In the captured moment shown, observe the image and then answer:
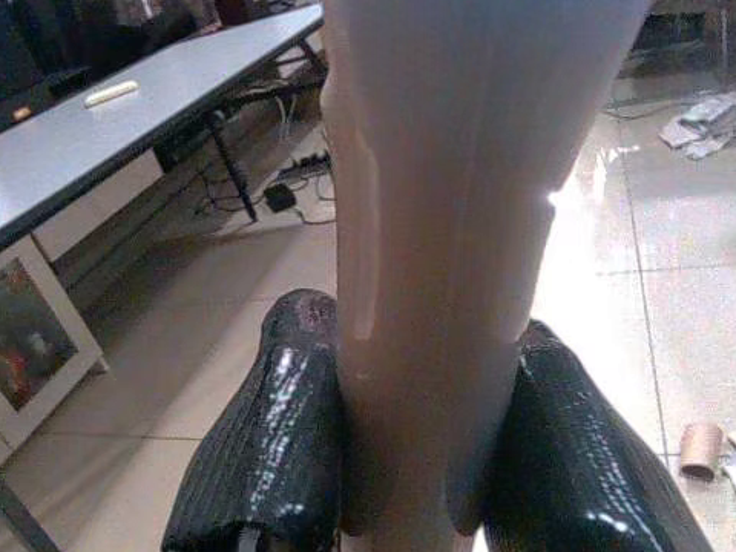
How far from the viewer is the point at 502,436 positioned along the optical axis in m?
0.073

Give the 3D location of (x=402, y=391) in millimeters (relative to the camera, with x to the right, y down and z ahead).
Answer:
(3, 11, 62)

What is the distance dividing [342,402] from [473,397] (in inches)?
0.56

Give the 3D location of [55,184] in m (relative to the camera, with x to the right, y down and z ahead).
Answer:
(-0.411, -0.120, 0.810)

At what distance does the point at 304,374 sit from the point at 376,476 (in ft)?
0.045

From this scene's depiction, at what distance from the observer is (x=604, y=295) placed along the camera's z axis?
4.271 feet

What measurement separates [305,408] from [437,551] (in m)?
0.030

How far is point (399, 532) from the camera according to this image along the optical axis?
75 mm

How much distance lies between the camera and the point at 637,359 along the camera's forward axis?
1.123 meters

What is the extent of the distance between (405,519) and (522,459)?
0.051 feet

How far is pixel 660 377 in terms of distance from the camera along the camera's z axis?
1.071 m

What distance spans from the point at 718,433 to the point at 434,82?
1.015m

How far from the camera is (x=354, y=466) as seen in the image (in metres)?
0.070

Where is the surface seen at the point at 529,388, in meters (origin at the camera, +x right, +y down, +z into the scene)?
(0.019, 0.013, 0.073)

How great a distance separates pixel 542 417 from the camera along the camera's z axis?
0.069 metres

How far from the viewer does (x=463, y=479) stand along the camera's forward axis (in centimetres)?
7.2

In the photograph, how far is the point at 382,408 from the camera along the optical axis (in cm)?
6.4
